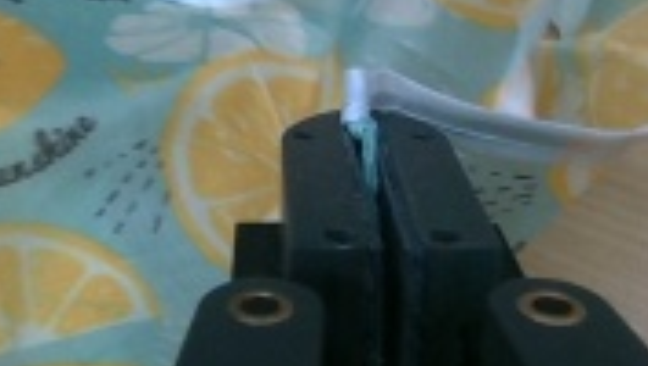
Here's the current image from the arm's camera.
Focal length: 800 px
(1) How much distance lies between pixel x=342, y=232 and pixel x=576, y=137, point to point? In millimetres, please. Leave out the unit.
Solution: 71
(2) Is it more than 110mm from the camera to pixel x=565, y=298? (Y/N)
Solution: N
(3) Which of pixel x=576, y=137 and pixel x=313, y=12 is the camera farther from?
Solution: pixel x=313, y=12
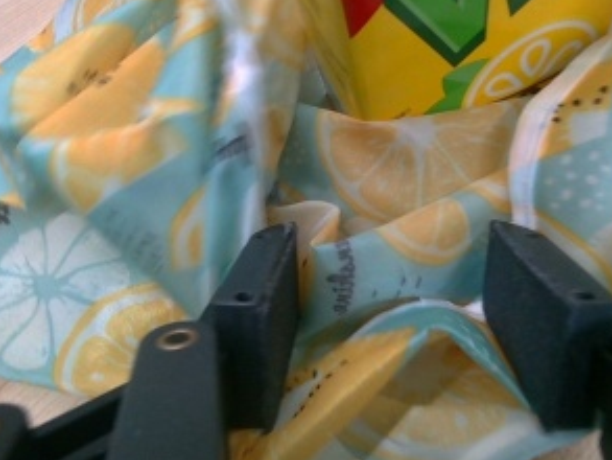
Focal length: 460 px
(4) How much distance lies between pixel x=184, y=304 and pixel x=502, y=448, point to point? In millimetres, please. Leave out the unit.
Solution: 69
(5) Is it more than 200mm from the camera to pixel x=184, y=304? (Y/N)
Solution: N
(6) Which of pixel x=502, y=448 and pixel x=38, y=406 is the camera farther from?
Solution: pixel x=38, y=406
